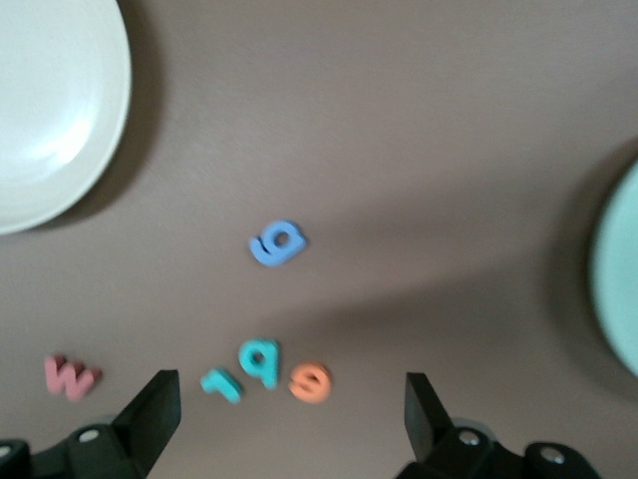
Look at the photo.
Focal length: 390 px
Question: how much do we shift the wrist sideways to center the fingers on the plate located at 65,54
[meters] Answer in JSON. Use signs: + is right.
Answer: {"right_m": -0.149}

Question: remaining fingertip advance to the plate located at 65,54, in meters? Answer in JSON.
Answer: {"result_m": 0.098}

Question: For the tool to point directly at the plate located at 65,54, does it move up or down in the camera picture? Answer in JSON.
Answer: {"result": "up"}

